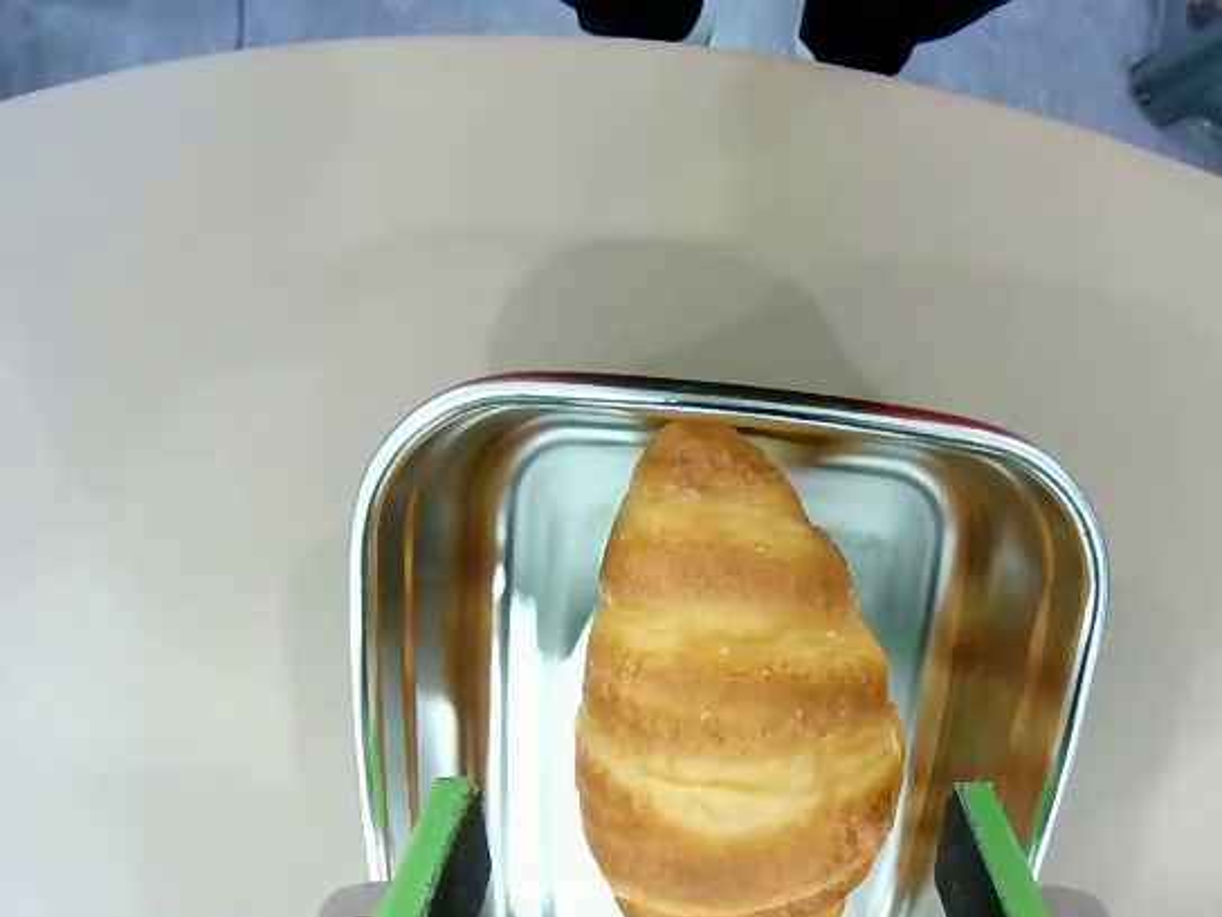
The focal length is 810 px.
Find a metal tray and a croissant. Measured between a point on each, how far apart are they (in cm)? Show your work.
Metal tray: pixel (425, 675), depth ≈ 15.6 cm
Croissant: pixel (728, 722), depth ≈ 13.8 cm
Gap in the image plane ≈ 6.1 cm
Depth gap = 15.6 - 13.8 = 1.8 cm
Total distance = √(gap in the image plane² + depth gap²) = √(6.1² + 1.8²) = 6.4 cm
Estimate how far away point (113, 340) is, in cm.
16.8
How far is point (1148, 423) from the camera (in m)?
0.17
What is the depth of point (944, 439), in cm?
12.4
